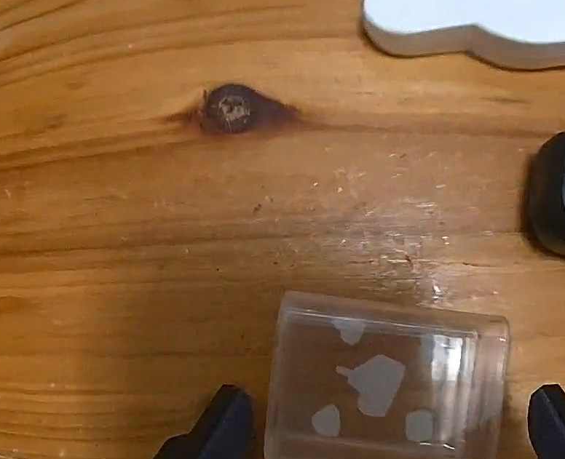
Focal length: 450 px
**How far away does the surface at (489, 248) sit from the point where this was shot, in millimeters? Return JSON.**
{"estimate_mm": 129}

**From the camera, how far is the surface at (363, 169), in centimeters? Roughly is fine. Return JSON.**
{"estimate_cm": 14}

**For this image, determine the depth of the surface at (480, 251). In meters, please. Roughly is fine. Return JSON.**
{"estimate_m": 0.13}

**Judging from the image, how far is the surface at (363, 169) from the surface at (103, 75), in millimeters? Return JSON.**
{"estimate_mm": 112}

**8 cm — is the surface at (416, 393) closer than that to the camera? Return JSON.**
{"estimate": false}

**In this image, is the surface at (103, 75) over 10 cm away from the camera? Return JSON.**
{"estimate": true}

